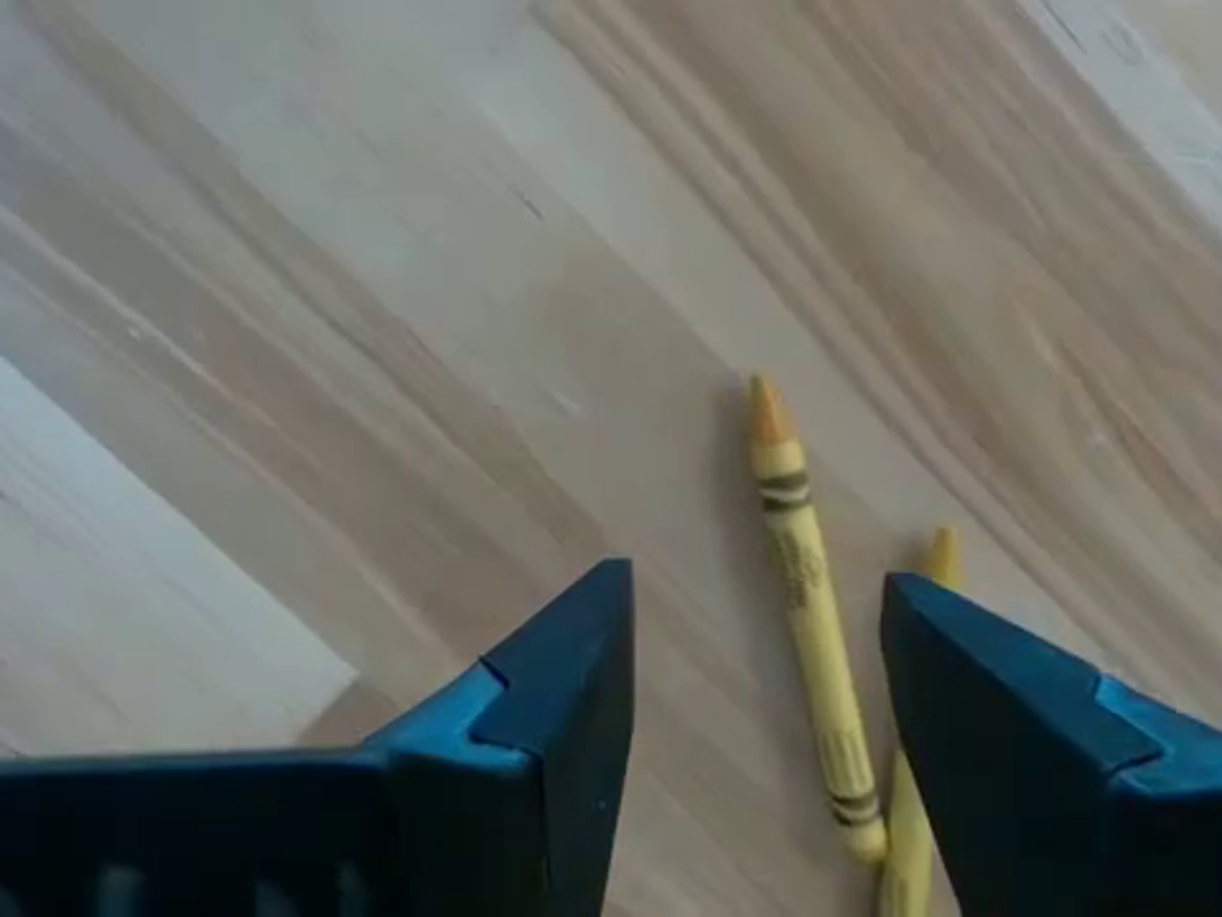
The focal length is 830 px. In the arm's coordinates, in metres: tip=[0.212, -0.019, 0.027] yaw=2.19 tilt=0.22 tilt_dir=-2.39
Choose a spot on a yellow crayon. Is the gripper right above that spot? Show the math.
Yellow crayon: pixel (805, 635)
Spot straight below the gripper: (771, 537)
Gap right in the image ≈ 0.007 m
Gap up in the image ≈ -0.018 m
Image right, in the arm's axes = (cos(yaw), sin(yaw)) = (cos(2.19), sin(2.19)) = (-0.580, 0.814)
Image up, in the arm's axes = (-sin(yaw), cos(yaw)) = (-0.814, -0.580)
Move = gap right * image right + gap up * image up = 0.007 * (-0.580, 0.814) + (-0.018) * (-0.814, -0.580) = (0.011, 0.016) m
Goal = tip + move = (0.212, -0.019) + (0.011, 0.016) = (0.223, -0.003) m
Length of the move = sqrt(0.011^2 + 0.016^2) = 0.019 m
Lined up (within 0.02 m)? 0.019 < 0.02, so yes
